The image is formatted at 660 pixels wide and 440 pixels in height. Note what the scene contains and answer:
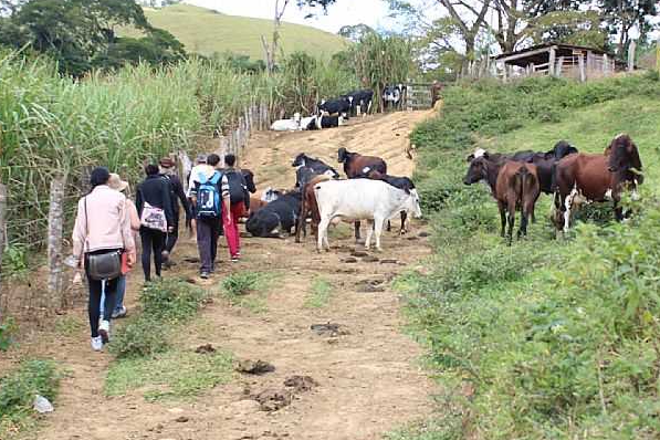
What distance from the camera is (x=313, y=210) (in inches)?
551

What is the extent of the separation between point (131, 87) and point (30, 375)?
28.9 ft

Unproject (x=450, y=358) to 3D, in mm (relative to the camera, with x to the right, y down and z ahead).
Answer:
(828, 953, 5750)

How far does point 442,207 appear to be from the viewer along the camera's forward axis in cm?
1525

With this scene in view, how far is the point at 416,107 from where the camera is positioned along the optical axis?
29.3m

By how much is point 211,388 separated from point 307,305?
281 centimetres

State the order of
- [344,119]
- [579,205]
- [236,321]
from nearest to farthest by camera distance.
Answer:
1. [236,321]
2. [579,205]
3. [344,119]

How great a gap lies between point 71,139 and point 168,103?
495 cm

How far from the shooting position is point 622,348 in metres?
3.99

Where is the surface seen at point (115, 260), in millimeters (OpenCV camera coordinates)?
(-1918, 361, 7649)

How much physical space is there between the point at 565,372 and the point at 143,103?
33.1 feet

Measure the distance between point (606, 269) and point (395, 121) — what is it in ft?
71.6

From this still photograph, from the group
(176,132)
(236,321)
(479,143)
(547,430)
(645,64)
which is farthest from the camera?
(645,64)

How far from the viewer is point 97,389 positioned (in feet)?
21.8

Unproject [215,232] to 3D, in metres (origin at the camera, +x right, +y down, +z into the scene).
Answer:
(-1.46, 0.16, 10.83)

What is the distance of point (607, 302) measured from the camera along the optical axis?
14.0 feet

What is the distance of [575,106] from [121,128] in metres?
14.4

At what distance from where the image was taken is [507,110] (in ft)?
75.7

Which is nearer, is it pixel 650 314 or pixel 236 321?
pixel 650 314

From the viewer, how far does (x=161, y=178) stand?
1008cm

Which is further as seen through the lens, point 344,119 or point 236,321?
point 344,119

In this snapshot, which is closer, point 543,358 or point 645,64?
point 543,358

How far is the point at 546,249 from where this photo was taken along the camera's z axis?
378 inches
